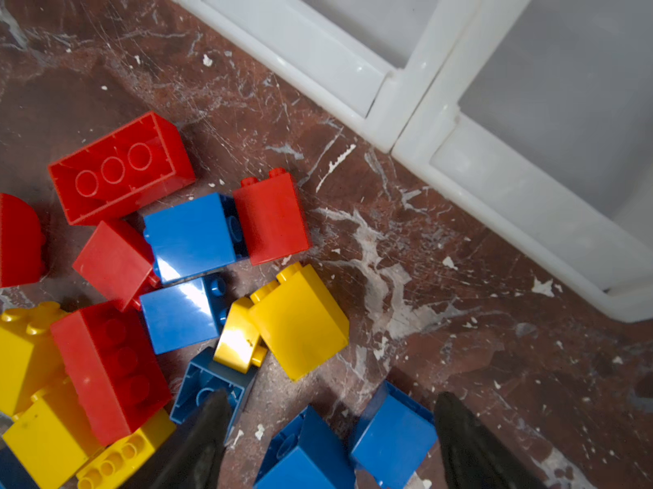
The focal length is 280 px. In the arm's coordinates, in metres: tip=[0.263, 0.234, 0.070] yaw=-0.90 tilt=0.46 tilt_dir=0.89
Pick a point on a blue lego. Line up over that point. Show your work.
Blue lego: at (306, 461)
Going straight down, the gripper lands at: (332, 358)
Offset right in the picture ≈ -0.013 m
Offset up in the picture ≈ -0.045 m
Picture right, in the arm's axes = (cos(yaw), sin(yaw)) = (cos(-0.90), sin(-0.90)) = (0.622, -0.783)
Picture up, in the arm's axes = (-sin(yaw), cos(yaw)) = (0.783, 0.622)
Move = offset right × picture right + offset up × picture up = -0.013 × (0.622, -0.783) + (-0.045) × (0.783, 0.622) = (-0.043, -0.018) m
New position = tip + move = (0.263, 0.234) + (-0.043, -0.018) = (0.220, 0.216) m
Length of the move = √((-0.043)² + (-0.018)²) = 0.047 m
Lined up before moving (within 0.02 m)? 0.047 ≥ 0.02, so no
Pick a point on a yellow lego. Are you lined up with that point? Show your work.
Yellow lego: at (300, 321)
Going straight down, the gripper lands at: (332, 358)
Offset right in the picture ≈ -0.015 m
Offset up in the picture ≈ 0.017 m
Picture right, in the arm's axes = (cos(yaw), sin(yaw)) = (cos(-0.90), sin(-0.90)) = (0.622, -0.783)
Picture up, in the arm's axes = (-sin(yaw), cos(yaw)) = (0.783, 0.622)
Move = offset right × picture right + offset up × picture up = -0.015 × (0.622, -0.783) + 0.017 × (0.783, 0.622) = (0.004, 0.022) m
New position = tip + move = (0.263, 0.234) + (0.004, 0.022) = (0.267, 0.256) m
Length of the move = √(0.004² + 0.022²) = 0.022 m
Lined up (within 0.02 m)? 0.022 ≥ 0.02, so no
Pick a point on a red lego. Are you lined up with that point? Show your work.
Red lego: at (132, 167)
Going straight down, the gripper lands at: (332, 358)
Offset right in the picture ≈ -0.105 m
Offset up in the picture ≈ 0.088 m
Picture right, in the arm's axes = (cos(yaw), sin(yaw)) = (cos(-0.90), sin(-0.90)) = (0.622, -0.783)
Picture up, in the arm's axes = (-sin(yaw), cos(yaw)) = (0.783, 0.622)
Move = offset right × picture right + offset up × picture up = -0.105 × (0.622, -0.783) + 0.088 × (0.783, 0.622) = (0.004, 0.137) m
New position = tip + move = (0.263, 0.234) + (0.004, 0.137) = (0.267, 0.371) m
Length of the move = √(0.004² + 0.137²) = 0.137 m
Lined up (within 0.02 m)? 0.137 ≥ 0.02, so no
